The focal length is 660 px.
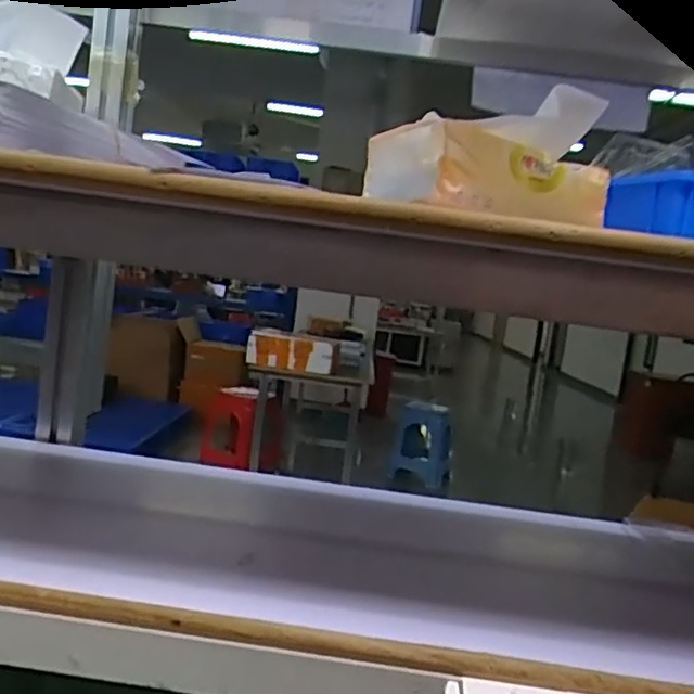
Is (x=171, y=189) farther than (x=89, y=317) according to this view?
No

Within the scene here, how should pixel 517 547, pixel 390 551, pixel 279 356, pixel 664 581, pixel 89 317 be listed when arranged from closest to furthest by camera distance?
pixel 390 551
pixel 664 581
pixel 517 547
pixel 89 317
pixel 279 356

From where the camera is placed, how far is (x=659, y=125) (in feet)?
2.606

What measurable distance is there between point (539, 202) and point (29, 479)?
56.3cm

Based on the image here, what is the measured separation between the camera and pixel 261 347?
287.5cm

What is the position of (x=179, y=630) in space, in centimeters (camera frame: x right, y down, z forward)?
(-10.7, 18.1, 42.4)

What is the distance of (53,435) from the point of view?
2.386ft

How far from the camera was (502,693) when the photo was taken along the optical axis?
0.408 meters

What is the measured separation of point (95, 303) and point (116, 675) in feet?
1.420

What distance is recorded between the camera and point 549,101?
0.409 metres

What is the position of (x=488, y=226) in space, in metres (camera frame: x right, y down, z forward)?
(0.074, -0.063, 0.348)

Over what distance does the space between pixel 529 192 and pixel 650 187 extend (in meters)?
0.171

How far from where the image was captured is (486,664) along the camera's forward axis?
42.2cm

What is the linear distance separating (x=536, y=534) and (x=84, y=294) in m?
0.540

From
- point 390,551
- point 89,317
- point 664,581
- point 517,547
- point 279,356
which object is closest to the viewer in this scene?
point 390,551

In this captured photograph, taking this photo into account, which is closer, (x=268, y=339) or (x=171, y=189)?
(x=171, y=189)

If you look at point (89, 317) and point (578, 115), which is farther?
point (89, 317)

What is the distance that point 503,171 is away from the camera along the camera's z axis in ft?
1.262

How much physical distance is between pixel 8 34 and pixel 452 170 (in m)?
0.519

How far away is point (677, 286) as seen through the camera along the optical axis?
1.425ft

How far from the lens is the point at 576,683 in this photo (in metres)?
0.418

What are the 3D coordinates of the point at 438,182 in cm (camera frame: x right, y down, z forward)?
(5.2, -9.3, 37.5)

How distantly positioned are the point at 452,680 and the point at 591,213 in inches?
12.14
